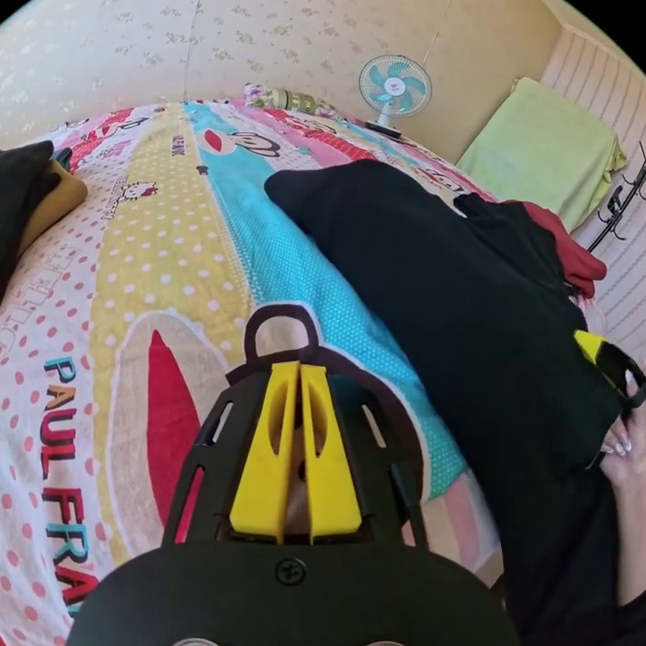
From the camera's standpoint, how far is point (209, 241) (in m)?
0.233

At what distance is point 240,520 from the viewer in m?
0.051

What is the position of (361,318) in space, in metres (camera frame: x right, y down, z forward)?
(0.030, -0.004, 0.202)

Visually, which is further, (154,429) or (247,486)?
(154,429)

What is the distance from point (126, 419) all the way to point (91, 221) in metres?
0.263

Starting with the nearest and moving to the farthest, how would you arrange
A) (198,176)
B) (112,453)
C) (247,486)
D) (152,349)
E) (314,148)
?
(247,486)
(112,453)
(152,349)
(198,176)
(314,148)

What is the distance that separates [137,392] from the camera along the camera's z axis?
0.125 m

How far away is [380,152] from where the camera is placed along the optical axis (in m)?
0.807

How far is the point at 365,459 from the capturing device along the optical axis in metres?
0.073

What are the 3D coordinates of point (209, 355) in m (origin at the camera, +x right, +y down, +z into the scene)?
(-0.073, 0.019, 0.156)

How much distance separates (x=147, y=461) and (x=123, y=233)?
0.772 ft

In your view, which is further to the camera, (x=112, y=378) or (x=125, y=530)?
(x=112, y=378)

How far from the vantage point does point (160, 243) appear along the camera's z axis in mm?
216

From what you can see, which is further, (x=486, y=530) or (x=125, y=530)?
(x=486, y=530)

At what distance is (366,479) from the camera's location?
0.216 feet

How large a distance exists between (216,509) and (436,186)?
36.96 inches

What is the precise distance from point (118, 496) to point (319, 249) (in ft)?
0.839

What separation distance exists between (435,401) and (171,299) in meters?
0.211

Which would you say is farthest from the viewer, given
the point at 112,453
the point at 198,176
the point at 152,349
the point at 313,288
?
the point at 198,176

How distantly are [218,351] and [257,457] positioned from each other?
104mm

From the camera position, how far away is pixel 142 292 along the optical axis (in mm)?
174

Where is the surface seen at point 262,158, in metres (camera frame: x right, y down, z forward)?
(-0.112, -0.335, 0.459)

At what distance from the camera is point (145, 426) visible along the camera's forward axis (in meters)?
0.115
